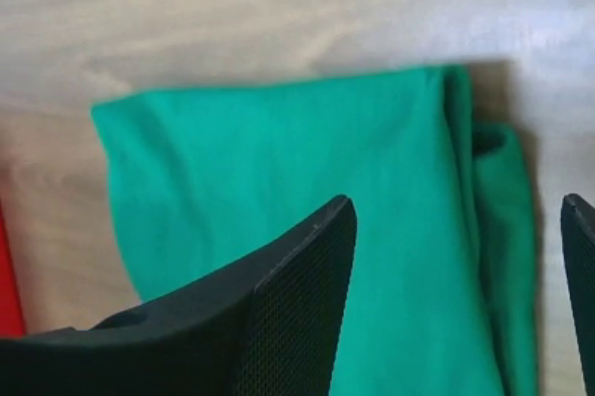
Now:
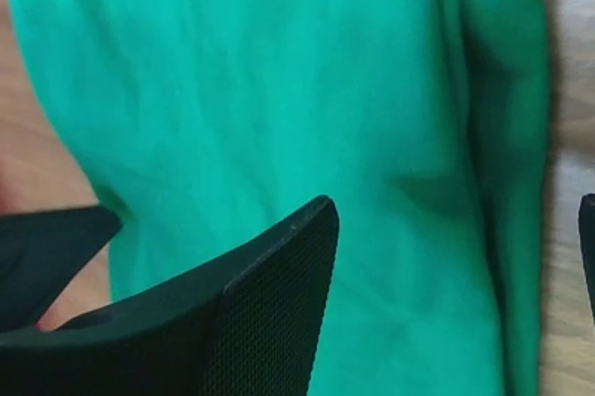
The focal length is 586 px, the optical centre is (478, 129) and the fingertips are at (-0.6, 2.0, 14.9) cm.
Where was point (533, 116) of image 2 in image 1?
[524, 253]
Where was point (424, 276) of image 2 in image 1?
[448, 379]
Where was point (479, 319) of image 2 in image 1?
out of view
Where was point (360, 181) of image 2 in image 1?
[401, 305]
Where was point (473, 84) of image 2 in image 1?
[483, 235]
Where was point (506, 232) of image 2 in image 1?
[509, 339]
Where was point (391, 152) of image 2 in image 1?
[425, 283]
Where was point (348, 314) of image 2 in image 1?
out of view
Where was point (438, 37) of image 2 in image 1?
[459, 208]
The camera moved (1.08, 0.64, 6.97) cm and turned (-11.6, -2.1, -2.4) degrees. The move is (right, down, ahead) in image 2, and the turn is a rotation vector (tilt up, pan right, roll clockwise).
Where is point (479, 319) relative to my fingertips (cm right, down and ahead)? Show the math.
Match in image 1: out of view, so can't triangulate
Depth by eye ≈ 17.6 cm
Right of the camera = (x - centre x) · depth / focal length = (479 - 478) · 17.6 / 586 = 0.0 cm
Down from the camera = (y - centre y) · depth / focal length = (319 - 129) · 17.6 / 586 = 5.7 cm
Offset = (right, down, depth) - fingertips = (0.0, 5.7, 17.6) - (-0.6, 2.0, 14.9) = (0.6, 3.7, 2.7) cm
If I closed now, would that point be between the fingertips? no
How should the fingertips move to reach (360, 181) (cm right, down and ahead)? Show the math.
Match in image 1: (401, 305)
Lens distortion: small
Corrected for the turn = (401, 305) rotated by (11.6, 2.1, 2.4) degrees = (421, 178)
Shift in x = 421 - 360 = 61 px
Pixels from centre = 421 - 478 = -57 px
Depth = (focal length · move right - pixels from centre · move ahead) / shift = (586 · 1.08 - (-57) · 6.97) / 61 = (632.88 - (-397.29)) / 61 = 1030.17 / 61 = 16.9 cm
Right of the camera = (x - centre x) · depth / focal length = (360 - 478) · 16.9 / 586 = -3.4 cm
Down from the camera = (y - centre y) · depth / focal length = (181 - 129) · 16.9 / 586 = 1.5 cm
Offset = (right, down, depth) - fingertips = (-3.4, 1.5, 16.9) - (-0.6, 2.0, 14.9) = (-2.8, -0.5, 2.0) cm
If I closed now, would that point be between the fingertips? no
